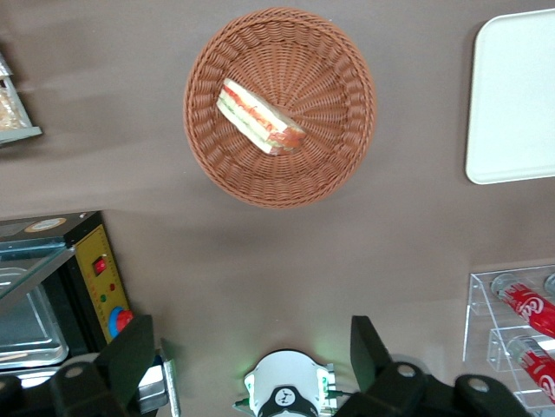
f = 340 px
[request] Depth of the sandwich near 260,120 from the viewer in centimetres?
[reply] about 46.6 centimetres
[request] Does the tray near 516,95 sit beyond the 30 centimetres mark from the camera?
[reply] yes
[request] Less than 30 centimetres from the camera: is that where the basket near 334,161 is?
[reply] no
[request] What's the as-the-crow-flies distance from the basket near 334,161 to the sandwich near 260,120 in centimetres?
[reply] about 15.8 centimetres
